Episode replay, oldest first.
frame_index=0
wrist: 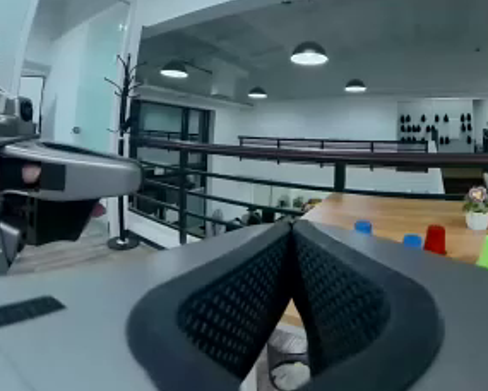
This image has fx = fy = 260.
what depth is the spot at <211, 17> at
2.00 m
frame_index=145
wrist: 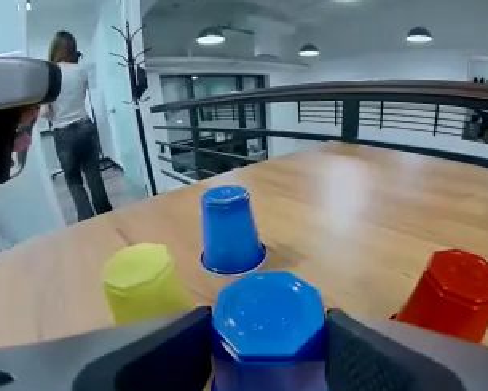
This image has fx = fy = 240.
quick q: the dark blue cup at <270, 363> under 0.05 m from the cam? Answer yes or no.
No
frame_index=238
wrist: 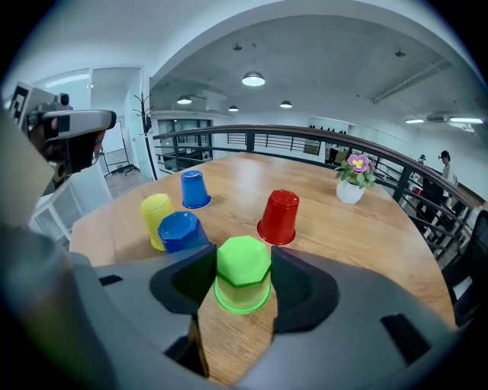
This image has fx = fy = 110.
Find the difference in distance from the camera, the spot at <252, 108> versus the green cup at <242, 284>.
5.01 m
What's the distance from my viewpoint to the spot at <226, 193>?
0.33 m
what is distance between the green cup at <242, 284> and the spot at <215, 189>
0.30 m
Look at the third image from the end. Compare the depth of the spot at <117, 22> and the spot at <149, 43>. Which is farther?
The spot at <149, 43>
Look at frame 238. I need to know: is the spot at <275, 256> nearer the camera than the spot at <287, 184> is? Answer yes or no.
Yes
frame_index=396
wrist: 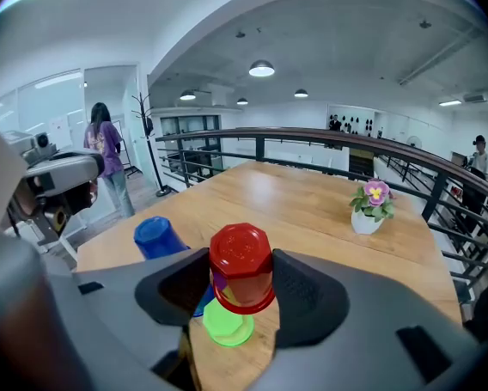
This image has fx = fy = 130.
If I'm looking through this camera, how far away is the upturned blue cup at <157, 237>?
0.12 m
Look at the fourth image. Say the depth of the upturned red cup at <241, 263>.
0.09 m
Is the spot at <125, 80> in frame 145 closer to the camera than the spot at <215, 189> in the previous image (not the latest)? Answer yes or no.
No
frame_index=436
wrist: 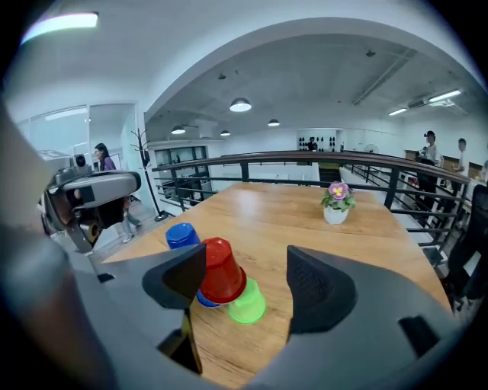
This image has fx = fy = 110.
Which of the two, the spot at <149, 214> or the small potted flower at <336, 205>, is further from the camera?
The spot at <149, 214>
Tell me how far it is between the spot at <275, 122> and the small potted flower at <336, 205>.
5.59 m
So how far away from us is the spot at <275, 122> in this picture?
4.75 m
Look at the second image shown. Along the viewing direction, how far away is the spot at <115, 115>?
2.87 m
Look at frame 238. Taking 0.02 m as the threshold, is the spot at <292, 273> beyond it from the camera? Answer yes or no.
Yes
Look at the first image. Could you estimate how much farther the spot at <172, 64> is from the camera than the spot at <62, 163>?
4.41 m
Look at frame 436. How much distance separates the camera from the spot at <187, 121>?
4.63 m
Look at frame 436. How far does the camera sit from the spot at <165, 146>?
4.52 m
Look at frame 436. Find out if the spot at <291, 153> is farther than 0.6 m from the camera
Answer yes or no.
Yes
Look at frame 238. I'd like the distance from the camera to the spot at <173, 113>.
4.01 m
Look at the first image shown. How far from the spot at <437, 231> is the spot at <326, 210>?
0.53 m
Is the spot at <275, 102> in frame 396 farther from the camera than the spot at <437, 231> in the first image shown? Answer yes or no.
Yes
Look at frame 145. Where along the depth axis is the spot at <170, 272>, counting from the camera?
0.15 m
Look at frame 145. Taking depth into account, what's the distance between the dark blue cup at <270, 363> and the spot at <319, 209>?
0.30 m
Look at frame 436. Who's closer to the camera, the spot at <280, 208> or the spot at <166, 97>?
The spot at <280, 208>
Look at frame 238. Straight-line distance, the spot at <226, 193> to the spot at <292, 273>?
0.28 m
